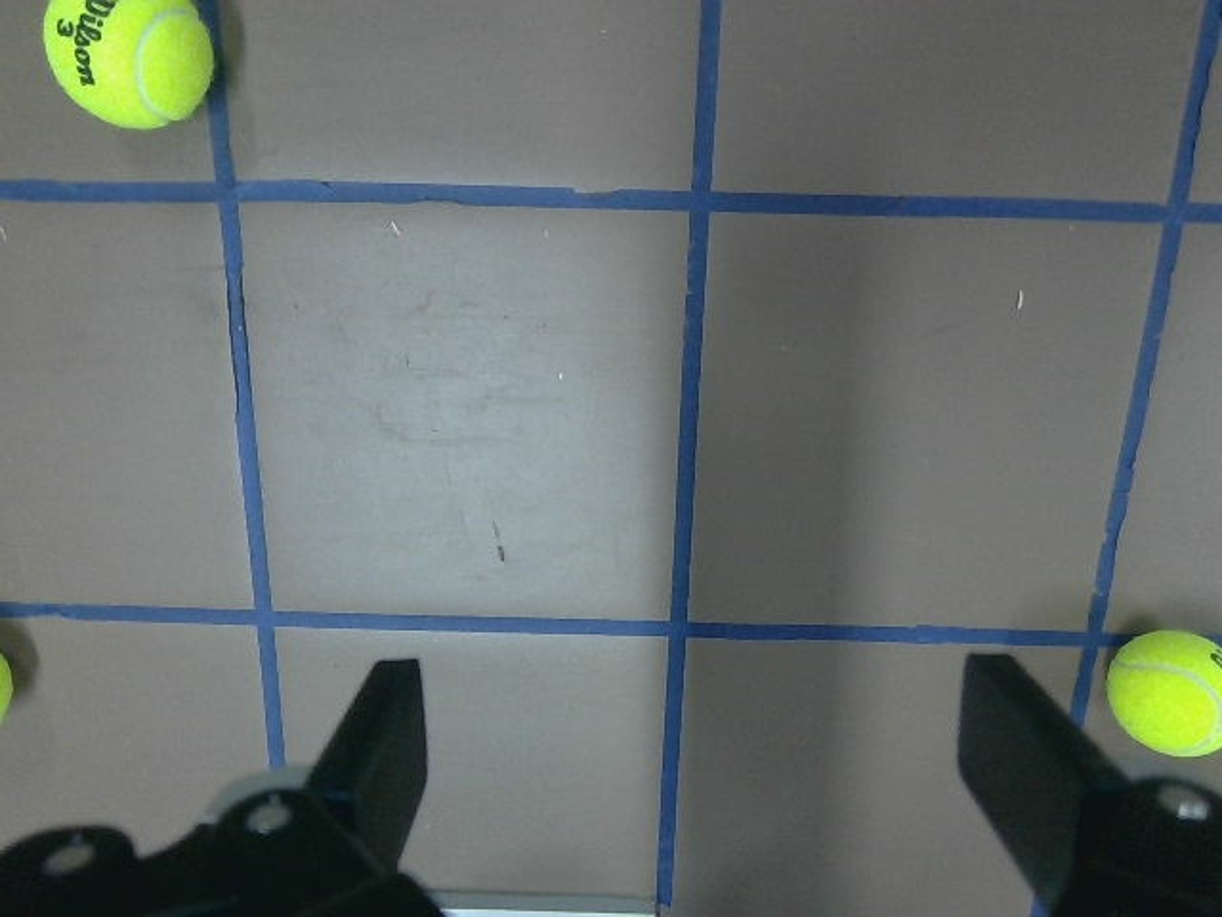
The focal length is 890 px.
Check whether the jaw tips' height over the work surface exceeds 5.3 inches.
yes
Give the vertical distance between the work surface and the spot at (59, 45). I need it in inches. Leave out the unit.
2.3
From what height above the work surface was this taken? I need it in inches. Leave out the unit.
18.1
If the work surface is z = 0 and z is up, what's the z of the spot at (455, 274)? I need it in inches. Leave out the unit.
0.0
